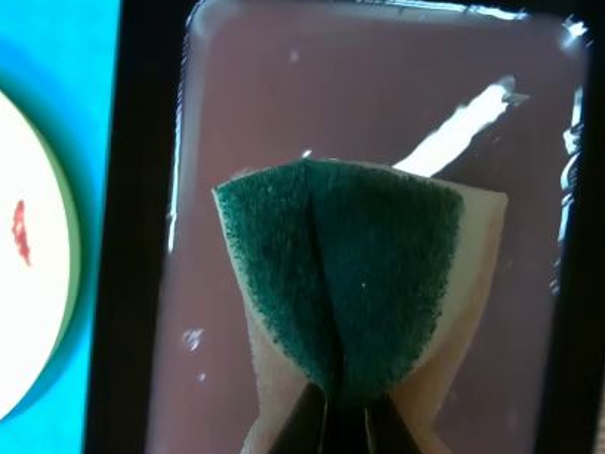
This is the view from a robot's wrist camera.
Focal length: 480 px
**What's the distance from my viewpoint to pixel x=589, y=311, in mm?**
179

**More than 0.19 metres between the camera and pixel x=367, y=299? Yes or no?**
No.

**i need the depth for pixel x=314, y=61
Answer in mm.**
205

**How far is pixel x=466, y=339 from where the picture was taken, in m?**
0.196

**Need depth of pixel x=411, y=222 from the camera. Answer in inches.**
3.6

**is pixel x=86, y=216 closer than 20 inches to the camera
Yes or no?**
Yes.

